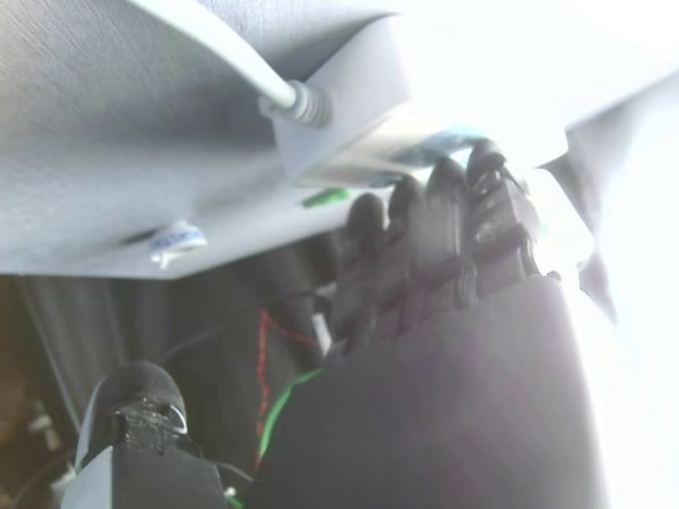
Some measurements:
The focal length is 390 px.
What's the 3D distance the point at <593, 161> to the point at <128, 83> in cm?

I get 62.6 cm.

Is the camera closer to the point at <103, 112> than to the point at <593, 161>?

Yes

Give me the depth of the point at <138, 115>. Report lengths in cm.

13.4 cm.

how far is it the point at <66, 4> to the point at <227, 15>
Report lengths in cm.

I'd say 3.3 cm.

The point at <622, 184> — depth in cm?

Roughly 53.8 cm.

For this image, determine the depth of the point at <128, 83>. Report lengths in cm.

Somewhere near 11.6 cm.

